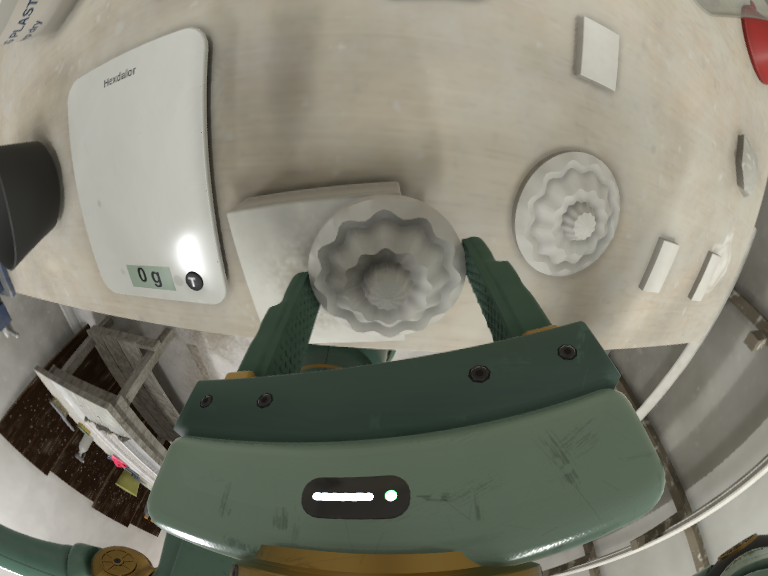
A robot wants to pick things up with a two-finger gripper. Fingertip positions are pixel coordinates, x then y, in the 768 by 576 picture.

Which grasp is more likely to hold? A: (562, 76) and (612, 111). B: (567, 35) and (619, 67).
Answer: B

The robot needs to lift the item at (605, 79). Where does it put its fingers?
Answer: [[564, 40], [622, 68]]

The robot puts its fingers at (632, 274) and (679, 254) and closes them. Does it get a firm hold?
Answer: Yes

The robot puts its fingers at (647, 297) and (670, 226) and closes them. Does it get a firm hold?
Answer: Yes

